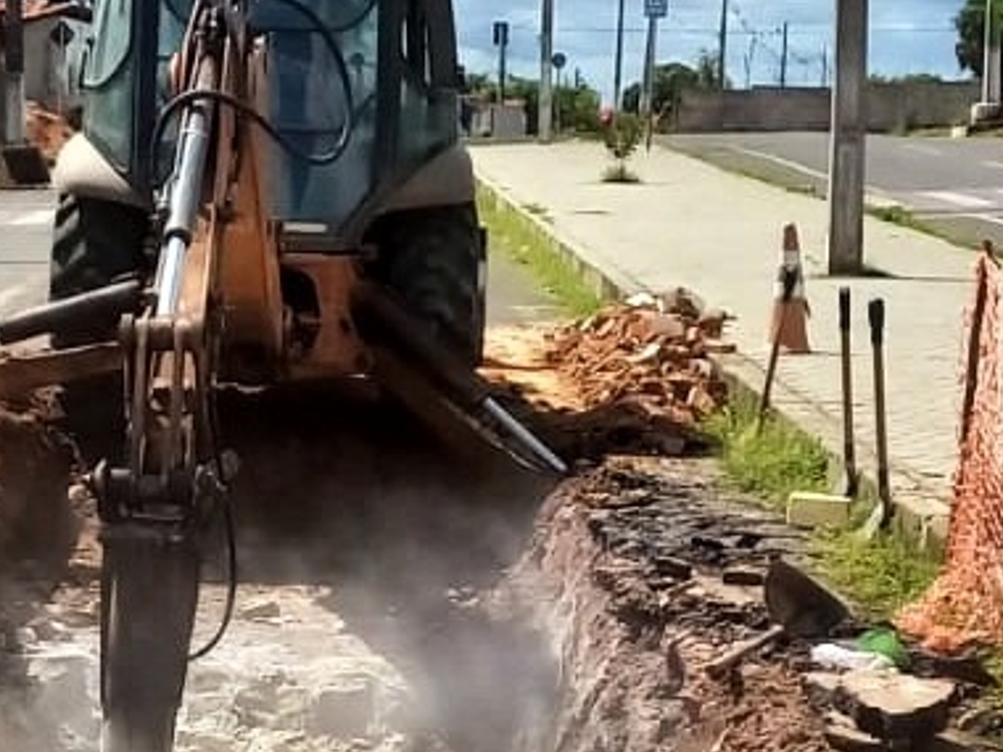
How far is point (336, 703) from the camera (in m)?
8.38
